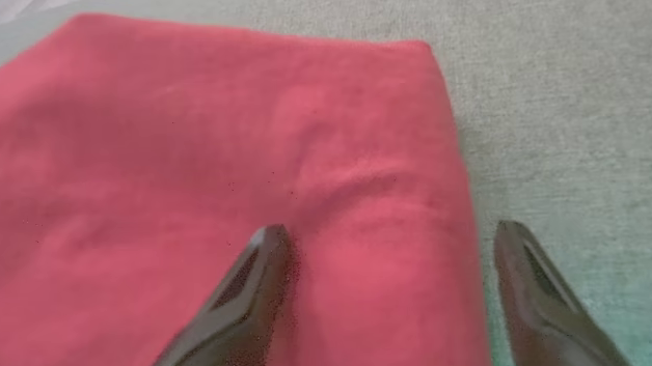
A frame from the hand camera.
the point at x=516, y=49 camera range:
17.1 cm
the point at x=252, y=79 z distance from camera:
13.8 cm
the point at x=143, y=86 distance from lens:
14.0 cm
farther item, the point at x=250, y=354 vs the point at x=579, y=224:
the point at x=579, y=224
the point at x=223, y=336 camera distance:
9.2 cm
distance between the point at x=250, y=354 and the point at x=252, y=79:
7.3 cm
